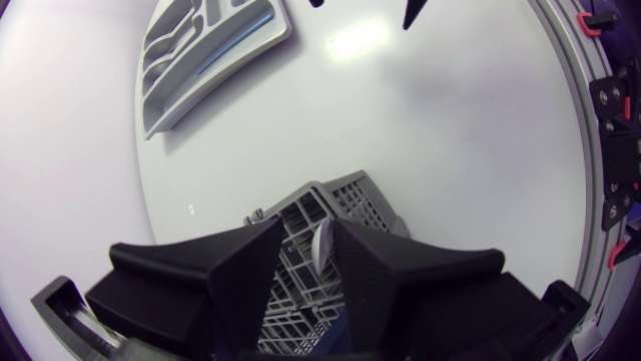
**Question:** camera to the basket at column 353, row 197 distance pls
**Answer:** The distance from the camera to the basket at column 353, row 197 is 167 millimeters.

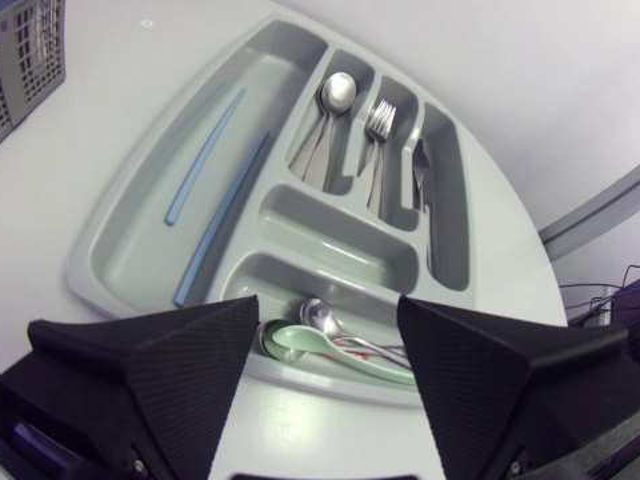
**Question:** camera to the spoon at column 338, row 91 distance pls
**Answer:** The distance from the camera to the spoon at column 338, row 91 is 320 millimeters.

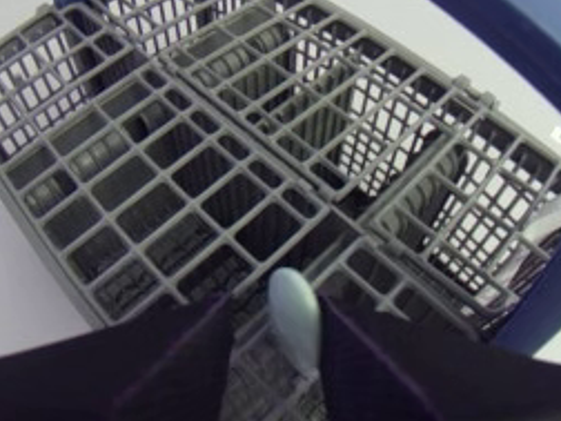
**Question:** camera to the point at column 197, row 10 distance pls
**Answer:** The distance from the camera to the point at column 197, row 10 is 192 millimeters.

